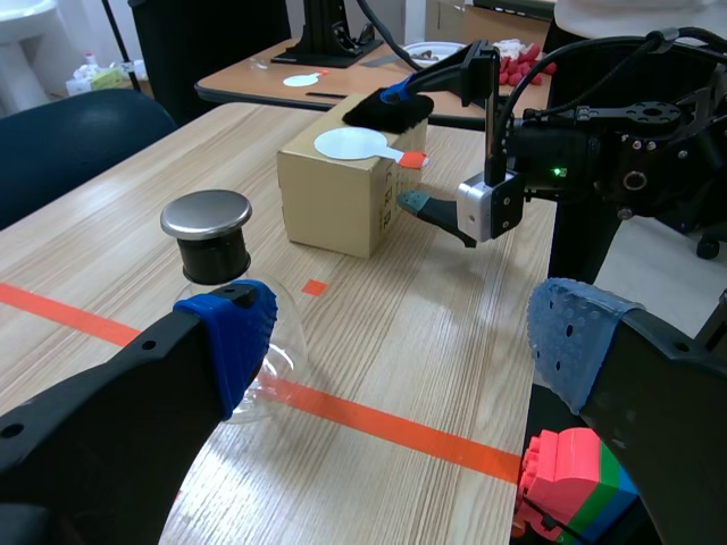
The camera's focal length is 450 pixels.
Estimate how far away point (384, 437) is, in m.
0.310
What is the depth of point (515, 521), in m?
0.284
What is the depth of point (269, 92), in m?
0.855
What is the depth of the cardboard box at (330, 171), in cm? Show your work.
Real span: about 13.3 cm
Edge pixels: (301, 132), (379, 239)
Span in the image = sqrt((379 - 301)^2 + (239 - 132)^2) = 132 px
Distance from the camera = focal length * real span / span in the image = 450 * 13.3 / 132 = 45.3 cm
